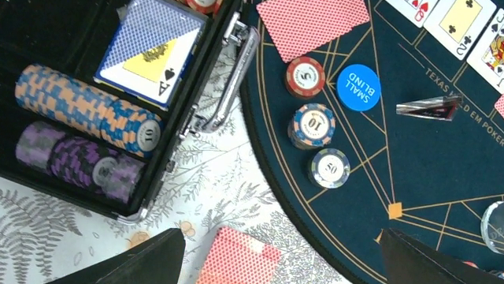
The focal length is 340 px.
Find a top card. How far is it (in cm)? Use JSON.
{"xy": [457, 20], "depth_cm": 39.4}
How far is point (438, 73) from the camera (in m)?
0.387
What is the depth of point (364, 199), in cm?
36.4
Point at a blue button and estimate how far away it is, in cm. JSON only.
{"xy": [357, 83], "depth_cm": 36.0}
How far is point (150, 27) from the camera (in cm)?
30.1
